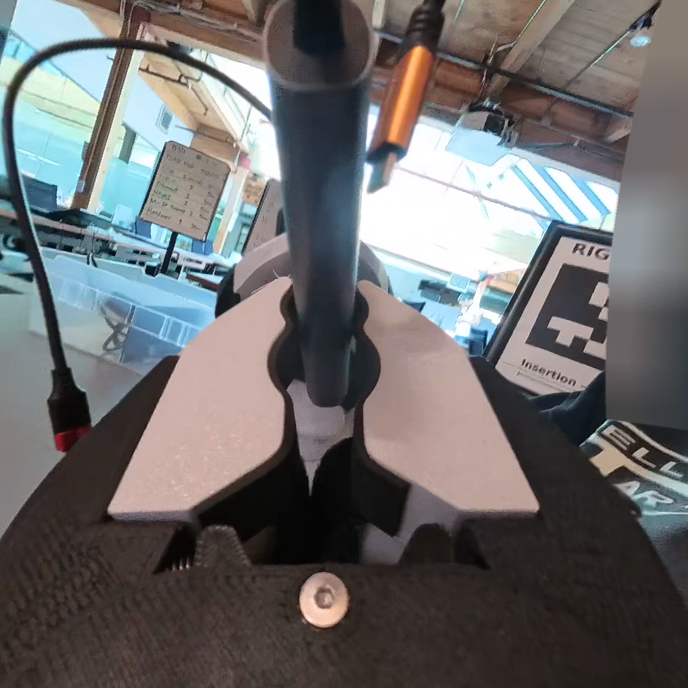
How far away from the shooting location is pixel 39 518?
6.2cm

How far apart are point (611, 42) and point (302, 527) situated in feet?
14.418

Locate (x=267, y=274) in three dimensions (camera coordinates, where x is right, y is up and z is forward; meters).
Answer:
(-0.030, 0.027, 0.155)

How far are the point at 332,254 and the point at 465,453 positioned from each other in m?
0.044

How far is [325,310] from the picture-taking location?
96 mm

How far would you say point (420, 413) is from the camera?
81 millimetres

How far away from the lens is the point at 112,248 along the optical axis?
3.156 m

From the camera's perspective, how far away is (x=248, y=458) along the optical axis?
7.2 cm

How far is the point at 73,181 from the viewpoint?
15.131ft

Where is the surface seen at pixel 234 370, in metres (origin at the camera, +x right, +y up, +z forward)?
(-0.024, -0.005, 0.090)

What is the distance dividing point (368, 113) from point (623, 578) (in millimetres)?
74

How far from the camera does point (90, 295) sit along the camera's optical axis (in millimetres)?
467

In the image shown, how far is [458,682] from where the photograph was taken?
0.046 m

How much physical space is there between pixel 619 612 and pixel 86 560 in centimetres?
7.0

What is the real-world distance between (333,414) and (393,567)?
11.8cm

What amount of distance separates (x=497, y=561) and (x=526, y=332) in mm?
646

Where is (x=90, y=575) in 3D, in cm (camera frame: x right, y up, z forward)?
(-3.4, -3.1, 5.6)

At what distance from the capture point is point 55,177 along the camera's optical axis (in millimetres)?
4599
